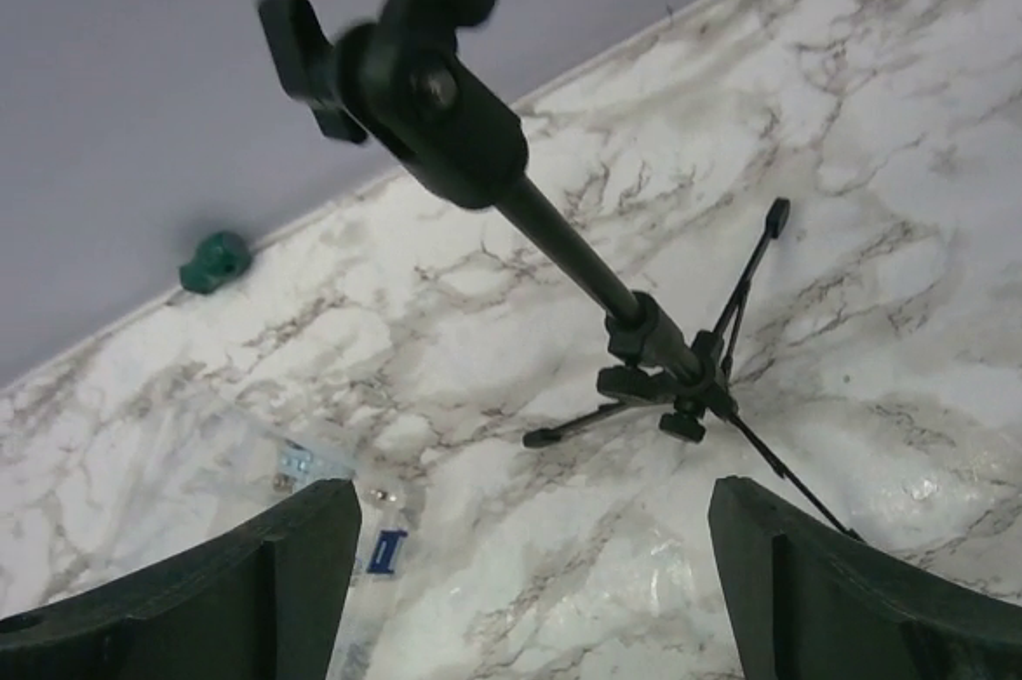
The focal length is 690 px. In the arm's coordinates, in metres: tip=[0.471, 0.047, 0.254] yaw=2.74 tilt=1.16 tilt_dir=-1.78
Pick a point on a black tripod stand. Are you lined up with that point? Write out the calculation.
Black tripod stand: pixel (392, 80)
Where the gripper would land if lowered vertically: (732, 544)
Gap right in the image ≈ 0.001 m
Gap up in the image ≈ 0.064 m
Image right, in the arm's axes = (cos(yaw), sin(yaw)) = (cos(2.74), sin(2.74)) = (-0.920, 0.391)
Image up, in the arm's axes = (-sin(yaw), cos(yaw)) = (-0.391, -0.920)
Move = gap right × image right + gap up × image up = 0.001 × (-0.920, 0.391) + 0.064 × (-0.391, -0.920) = (-0.026, -0.058) m
New position = tip + move = (0.471, 0.047) + (-0.026, -0.058) = (0.445, -0.011) m
Length of the move = √((-0.026)² + (-0.058)²) = 0.064 m
Lined up (within 0.02 m)? 0.064 ≥ 0.02, so no
